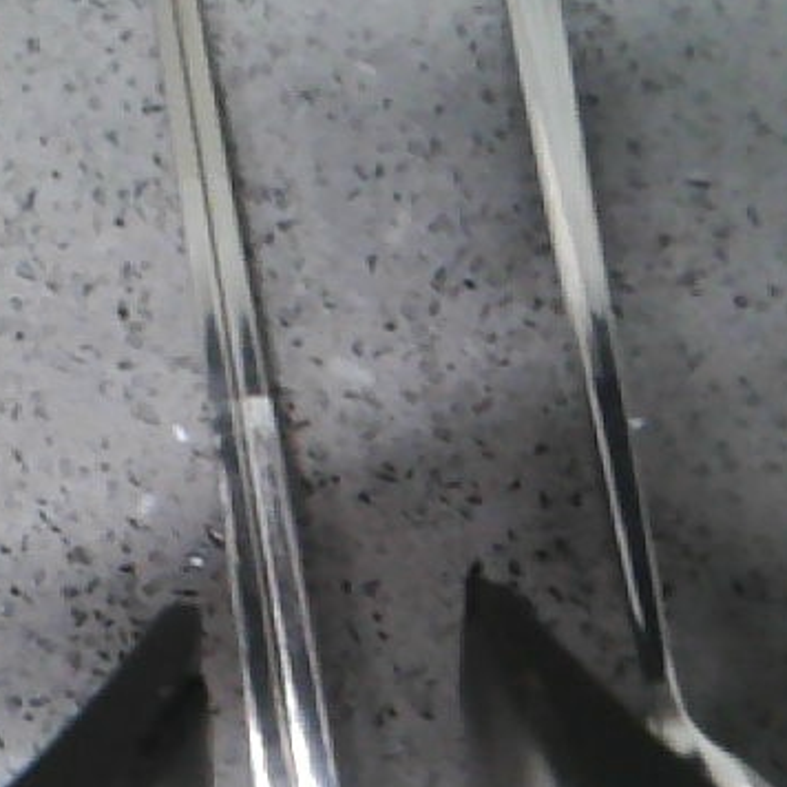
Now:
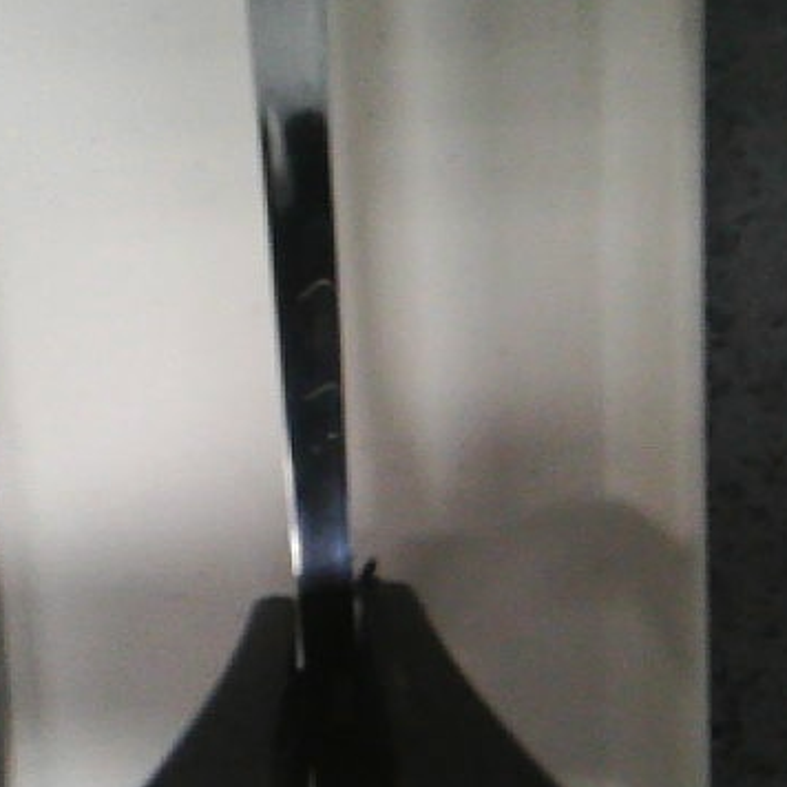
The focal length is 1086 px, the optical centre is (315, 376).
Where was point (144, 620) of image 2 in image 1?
out of view
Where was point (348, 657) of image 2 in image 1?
on the gripper
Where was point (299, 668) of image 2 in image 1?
on the gripper
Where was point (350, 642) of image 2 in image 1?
on the gripper
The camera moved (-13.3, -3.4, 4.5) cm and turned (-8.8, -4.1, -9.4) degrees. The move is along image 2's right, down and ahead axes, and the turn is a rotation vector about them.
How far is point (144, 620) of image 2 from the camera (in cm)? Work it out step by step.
Same point in image 1: out of view, so can't triangulate
Depth ≈ 13.7 cm
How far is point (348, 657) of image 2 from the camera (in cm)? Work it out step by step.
Same point in image 1: it moves with the camera, so can't triangulate
Depth ≈ 10.9 cm
